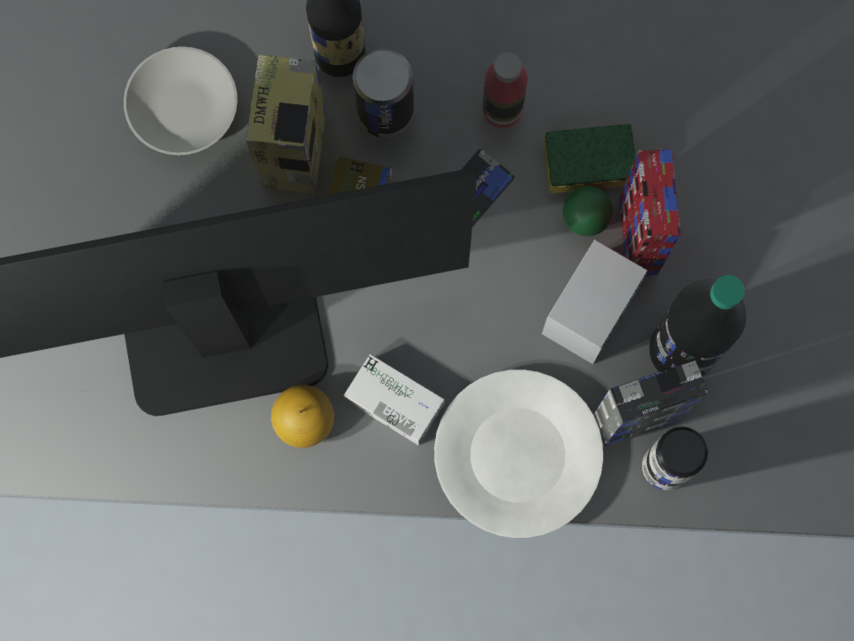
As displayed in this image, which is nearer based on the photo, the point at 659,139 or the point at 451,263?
the point at 451,263

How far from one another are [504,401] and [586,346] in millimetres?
117

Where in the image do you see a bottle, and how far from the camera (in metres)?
(504,91), 1.842 metres

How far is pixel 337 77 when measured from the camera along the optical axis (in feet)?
6.451

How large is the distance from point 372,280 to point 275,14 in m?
0.385

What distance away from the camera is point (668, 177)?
175.1 centimetres

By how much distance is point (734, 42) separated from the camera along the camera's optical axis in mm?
1974

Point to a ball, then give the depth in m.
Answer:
(587, 211), 1.874 m

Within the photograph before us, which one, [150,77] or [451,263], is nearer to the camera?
[451,263]

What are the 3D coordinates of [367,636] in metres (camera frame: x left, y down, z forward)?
(0.095, 0.505, 2.689)

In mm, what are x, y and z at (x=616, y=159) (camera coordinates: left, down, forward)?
(-215, -183, 1909)

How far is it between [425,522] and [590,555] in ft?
0.891

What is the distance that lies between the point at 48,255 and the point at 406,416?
51.3 cm

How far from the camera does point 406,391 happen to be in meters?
1.856

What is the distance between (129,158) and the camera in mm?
1947

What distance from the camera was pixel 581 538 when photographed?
8.925 feet

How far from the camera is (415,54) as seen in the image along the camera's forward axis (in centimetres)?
197.2

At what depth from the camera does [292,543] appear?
8.923ft
